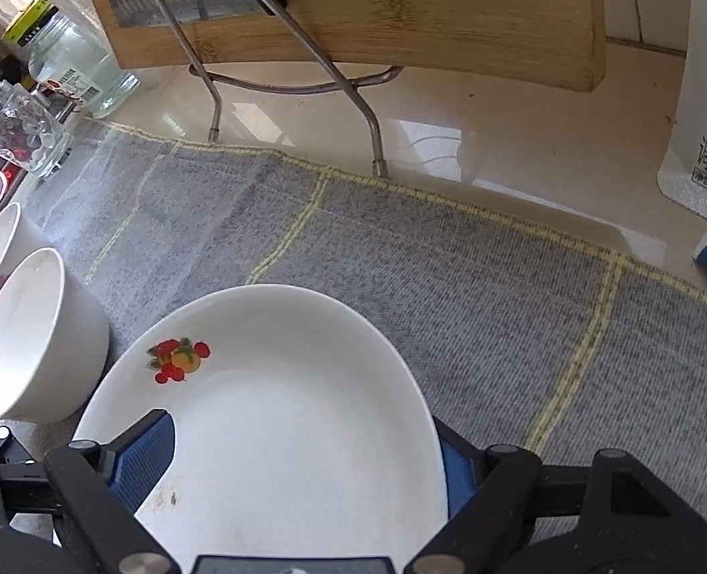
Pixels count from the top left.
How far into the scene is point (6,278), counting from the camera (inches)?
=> 11.8 in
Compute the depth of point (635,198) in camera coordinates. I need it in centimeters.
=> 16.9 cm
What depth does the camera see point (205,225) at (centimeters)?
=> 27.5 cm
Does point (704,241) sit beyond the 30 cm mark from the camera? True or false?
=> false
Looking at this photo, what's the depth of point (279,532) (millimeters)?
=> 149 mm
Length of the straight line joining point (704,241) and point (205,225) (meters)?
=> 0.249 m
